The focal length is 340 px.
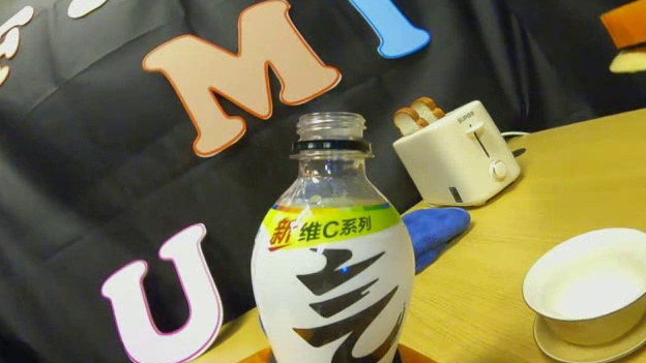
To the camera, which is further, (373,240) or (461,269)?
(461,269)

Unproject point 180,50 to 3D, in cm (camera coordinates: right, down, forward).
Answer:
(-33.8, -36.0, 68.2)

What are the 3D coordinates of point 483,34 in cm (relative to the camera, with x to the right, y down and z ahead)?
(41.7, -45.4, 72.7)

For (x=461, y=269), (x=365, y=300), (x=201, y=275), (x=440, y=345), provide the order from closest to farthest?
1. (x=365, y=300)
2. (x=440, y=345)
3. (x=461, y=269)
4. (x=201, y=275)

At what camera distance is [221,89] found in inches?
27.15

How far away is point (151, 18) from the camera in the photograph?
0.713m

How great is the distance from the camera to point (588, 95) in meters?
0.651

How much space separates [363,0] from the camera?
2.485 ft

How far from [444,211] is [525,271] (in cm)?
23.5

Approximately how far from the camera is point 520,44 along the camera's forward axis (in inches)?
28.03

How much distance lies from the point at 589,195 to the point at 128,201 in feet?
2.692

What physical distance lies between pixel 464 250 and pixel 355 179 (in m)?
0.325

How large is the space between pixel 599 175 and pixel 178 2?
1.047m

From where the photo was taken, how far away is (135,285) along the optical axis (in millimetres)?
575

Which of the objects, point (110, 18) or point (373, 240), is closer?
point (373, 240)

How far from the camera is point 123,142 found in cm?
65.2

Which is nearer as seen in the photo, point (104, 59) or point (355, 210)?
point (355, 210)

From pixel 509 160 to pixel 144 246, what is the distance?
28.68 inches

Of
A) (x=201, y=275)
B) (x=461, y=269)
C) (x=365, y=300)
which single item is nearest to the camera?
(x=365, y=300)

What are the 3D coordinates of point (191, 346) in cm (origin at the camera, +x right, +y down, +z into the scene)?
(-23.8, 32.5, 48.4)

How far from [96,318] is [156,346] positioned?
0.210 meters

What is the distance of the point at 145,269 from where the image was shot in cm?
61.0

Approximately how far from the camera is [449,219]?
0.440 metres
